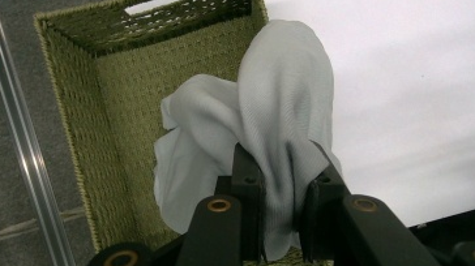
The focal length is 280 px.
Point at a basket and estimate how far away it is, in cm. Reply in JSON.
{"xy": [101, 119], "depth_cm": 40.2}
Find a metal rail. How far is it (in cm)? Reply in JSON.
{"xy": [22, 151], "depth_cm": 106.7}
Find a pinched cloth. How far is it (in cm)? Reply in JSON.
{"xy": [283, 119], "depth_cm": 9.3}
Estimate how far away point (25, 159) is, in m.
1.066
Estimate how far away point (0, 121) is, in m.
1.075
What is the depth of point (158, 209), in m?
0.431
